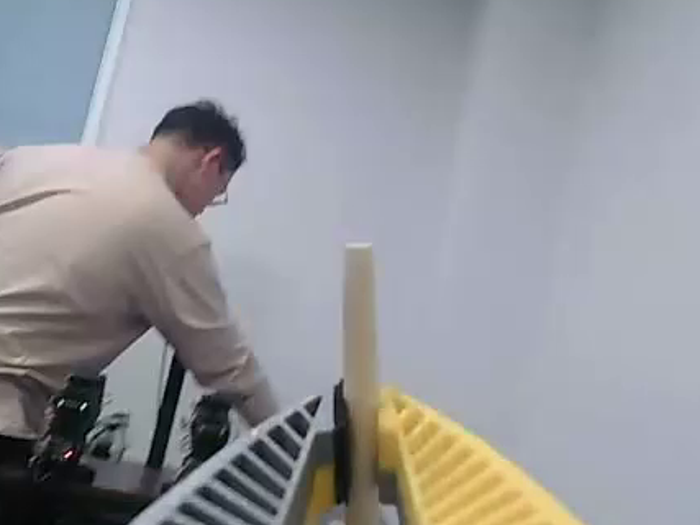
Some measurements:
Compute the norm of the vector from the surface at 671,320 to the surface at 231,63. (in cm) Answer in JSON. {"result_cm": 129.7}
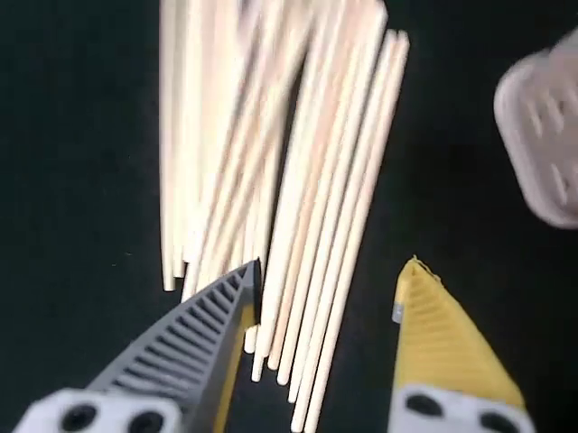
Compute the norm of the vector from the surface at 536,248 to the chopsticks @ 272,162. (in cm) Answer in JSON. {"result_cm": 12.3}
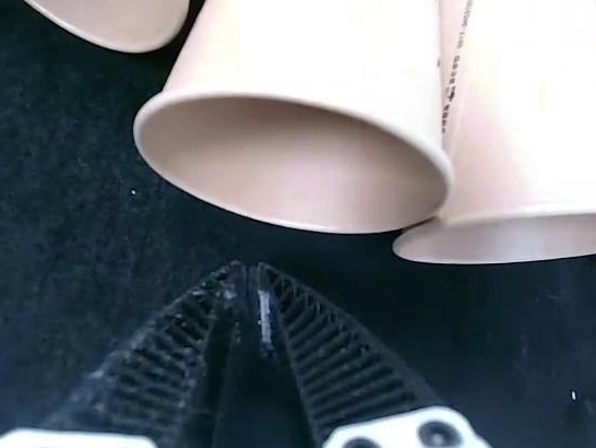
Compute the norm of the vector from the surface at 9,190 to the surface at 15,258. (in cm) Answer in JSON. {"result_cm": 1.9}
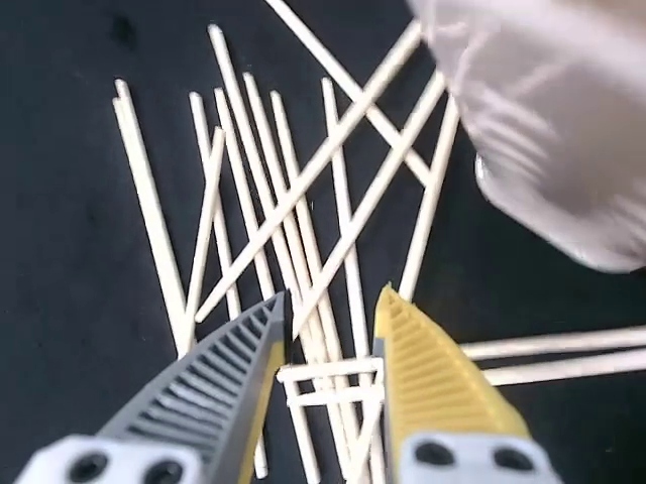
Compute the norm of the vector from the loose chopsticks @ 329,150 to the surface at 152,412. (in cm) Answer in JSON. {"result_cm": 15.3}
